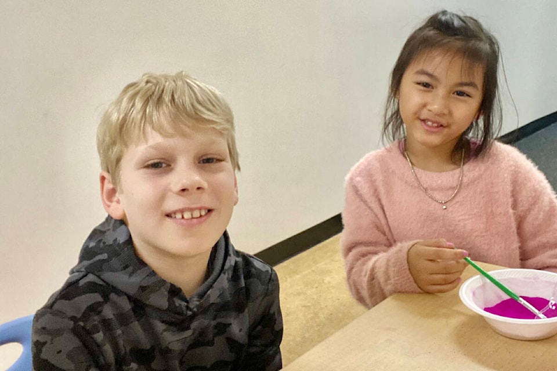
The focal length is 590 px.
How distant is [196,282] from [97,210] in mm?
981

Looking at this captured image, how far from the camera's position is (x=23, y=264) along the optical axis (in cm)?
170

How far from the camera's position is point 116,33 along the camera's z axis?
1.79 meters

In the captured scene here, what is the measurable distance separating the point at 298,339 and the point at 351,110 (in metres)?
1.21

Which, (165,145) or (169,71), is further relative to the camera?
(169,71)

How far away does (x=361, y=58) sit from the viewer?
281cm

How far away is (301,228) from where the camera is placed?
107 inches

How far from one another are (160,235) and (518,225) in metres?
0.82

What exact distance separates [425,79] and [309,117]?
1.33 metres

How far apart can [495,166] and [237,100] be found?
115 cm

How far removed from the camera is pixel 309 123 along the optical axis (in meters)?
2.60

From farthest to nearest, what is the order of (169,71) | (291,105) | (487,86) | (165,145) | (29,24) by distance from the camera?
(291,105)
(169,71)
(29,24)
(487,86)
(165,145)

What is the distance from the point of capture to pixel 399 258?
3.55ft

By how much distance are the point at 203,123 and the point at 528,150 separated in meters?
3.49

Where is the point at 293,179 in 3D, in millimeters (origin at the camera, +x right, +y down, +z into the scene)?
(64, -26, 2578)

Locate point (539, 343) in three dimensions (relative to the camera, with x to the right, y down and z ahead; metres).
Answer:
(0.37, 0.22, 0.83)

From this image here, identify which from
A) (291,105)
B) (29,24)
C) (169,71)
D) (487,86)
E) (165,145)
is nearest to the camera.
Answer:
(165,145)

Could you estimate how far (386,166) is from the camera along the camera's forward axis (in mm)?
1365

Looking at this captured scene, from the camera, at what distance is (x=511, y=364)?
790 mm

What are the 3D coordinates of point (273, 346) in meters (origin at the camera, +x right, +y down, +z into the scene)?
(-0.01, 0.29, 1.05)

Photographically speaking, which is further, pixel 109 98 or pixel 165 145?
pixel 109 98

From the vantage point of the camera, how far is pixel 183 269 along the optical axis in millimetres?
966

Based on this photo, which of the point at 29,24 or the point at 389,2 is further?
the point at 389,2
